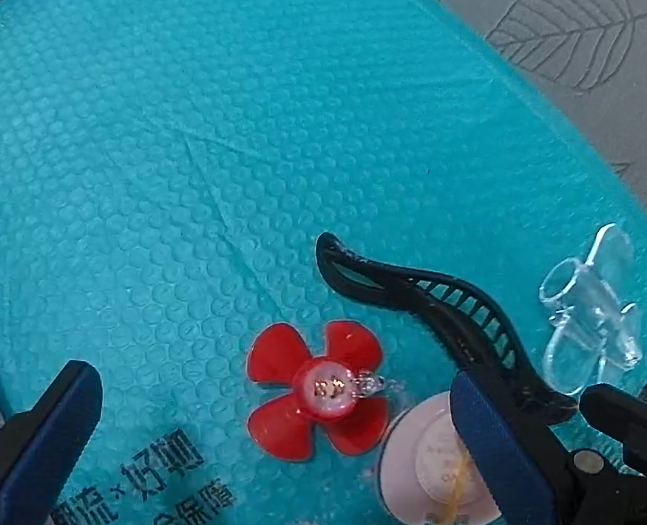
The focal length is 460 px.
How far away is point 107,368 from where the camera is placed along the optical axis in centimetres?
14.7

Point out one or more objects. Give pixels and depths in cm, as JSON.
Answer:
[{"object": "round white disc", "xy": [433, 469], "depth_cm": 13.6}, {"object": "black curved hair clip", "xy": [452, 314], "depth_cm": 14.9}, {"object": "red flower-shaped clip", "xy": [319, 392], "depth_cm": 12.9}, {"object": "teal bubble mailer", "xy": [200, 122], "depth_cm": 18.0}]

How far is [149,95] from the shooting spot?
0.594 feet

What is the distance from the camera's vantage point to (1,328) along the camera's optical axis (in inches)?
5.70

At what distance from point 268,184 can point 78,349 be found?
0.097 meters

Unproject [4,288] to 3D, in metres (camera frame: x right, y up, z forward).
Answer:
(-0.127, -0.012, 0.150)

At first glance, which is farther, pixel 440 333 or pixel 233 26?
pixel 233 26

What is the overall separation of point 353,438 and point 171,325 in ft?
0.248

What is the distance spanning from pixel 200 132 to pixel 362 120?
7.0 centimetres

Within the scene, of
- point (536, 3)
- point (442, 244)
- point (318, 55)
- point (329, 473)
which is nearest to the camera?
point (329, 473)

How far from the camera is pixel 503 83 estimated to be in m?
0.203

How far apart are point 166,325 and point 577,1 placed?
320 mm

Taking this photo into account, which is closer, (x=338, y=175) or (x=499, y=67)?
(x=338, y=175)

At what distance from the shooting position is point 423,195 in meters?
0.181

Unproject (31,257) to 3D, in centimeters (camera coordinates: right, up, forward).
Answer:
(-11.6, 0.1, 15.5)

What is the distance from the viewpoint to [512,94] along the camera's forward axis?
20.2 cm

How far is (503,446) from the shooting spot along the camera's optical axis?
86 millimetres

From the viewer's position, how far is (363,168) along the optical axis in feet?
0.596
